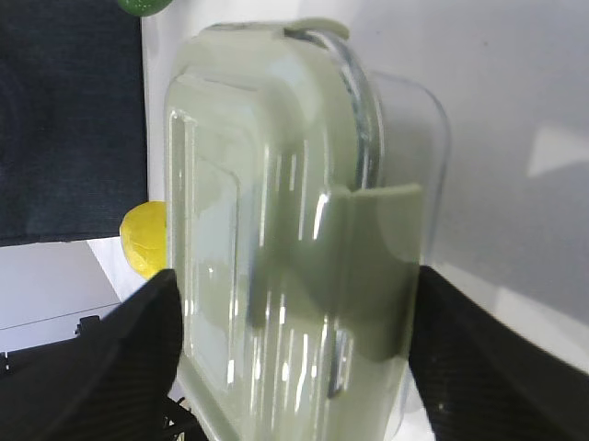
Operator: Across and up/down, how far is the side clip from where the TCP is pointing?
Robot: 1.6 cm right and 2.1 cm up
